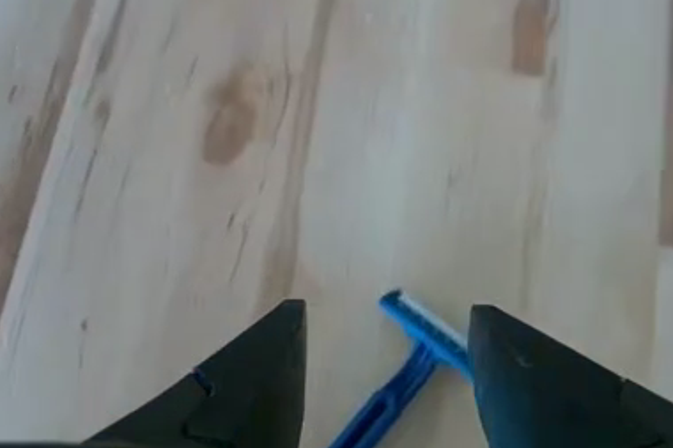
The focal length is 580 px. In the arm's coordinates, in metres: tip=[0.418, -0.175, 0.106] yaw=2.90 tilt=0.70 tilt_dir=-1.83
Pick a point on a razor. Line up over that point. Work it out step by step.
Razor: at (376, 420)
Where the gripper would land: (363, 384)
Offset right in the picture ~ 0.004 m
Offset up in the picture ~ -0.011 m
Picture right, in the arm's axes = (cos(yaw), sin(yaw)) = (cos(2.90), sin(2.90)) = (-0.971, 0.239)
Picture up, in the arm's axes = (-sin(yaw), cos(yaw)) = (-0.239, -0.971)
Move = offset right * picture right + offset up * picture up = 0.004 * (-0.971, 0.239) + (-0.011) * (-0.239, -0.971) = (-0.001, 0.012) m
Goal = tip + move = (0.418, -0.175) + (-0.001, 0.012) = (0.417, -0.163) m
Length of the move = sqrt((-0.001)**2 + 0.012**2) = 0.012 m
Lined up before the move (within 0.02 m)? 0.012 < 0.02, so yes
